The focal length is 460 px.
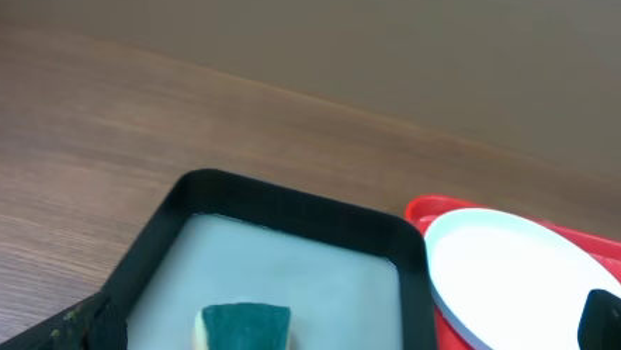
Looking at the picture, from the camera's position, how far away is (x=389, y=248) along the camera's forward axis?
0.363 meters

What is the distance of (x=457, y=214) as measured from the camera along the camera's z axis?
1.373 feet

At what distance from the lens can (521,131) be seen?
23.63 inches

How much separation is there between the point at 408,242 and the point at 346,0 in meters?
0.332

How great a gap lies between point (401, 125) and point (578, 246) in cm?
26.0

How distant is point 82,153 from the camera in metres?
0.405

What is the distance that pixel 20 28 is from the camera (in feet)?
1.914

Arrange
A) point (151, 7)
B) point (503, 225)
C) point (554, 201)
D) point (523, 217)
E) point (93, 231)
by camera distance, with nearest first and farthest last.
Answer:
point (93, 231) < point (503, 225) < point (523, 217) < point (554, 201) < point (151, 7)

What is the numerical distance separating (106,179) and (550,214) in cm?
45.1

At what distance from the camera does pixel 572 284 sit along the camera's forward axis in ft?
1.271

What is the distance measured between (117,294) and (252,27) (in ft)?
1.343

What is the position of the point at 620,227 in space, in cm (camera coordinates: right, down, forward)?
(36.5, 6.2, 50.6)

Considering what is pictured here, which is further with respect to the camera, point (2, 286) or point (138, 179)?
point (138, 179)

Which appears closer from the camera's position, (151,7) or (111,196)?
(111,196)

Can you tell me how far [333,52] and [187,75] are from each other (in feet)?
0.611

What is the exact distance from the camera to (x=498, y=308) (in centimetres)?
34.8

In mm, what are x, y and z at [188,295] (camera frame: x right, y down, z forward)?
(-76, 76, 301)

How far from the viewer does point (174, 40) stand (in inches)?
23.88

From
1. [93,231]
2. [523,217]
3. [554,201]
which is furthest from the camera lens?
[554,201]

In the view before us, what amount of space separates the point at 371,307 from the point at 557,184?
1.215ft

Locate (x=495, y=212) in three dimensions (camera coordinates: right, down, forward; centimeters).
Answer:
(18.0, 3.7, 43.1)

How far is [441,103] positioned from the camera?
23.51 inches

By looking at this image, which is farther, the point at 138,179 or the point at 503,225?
the point at 503,225
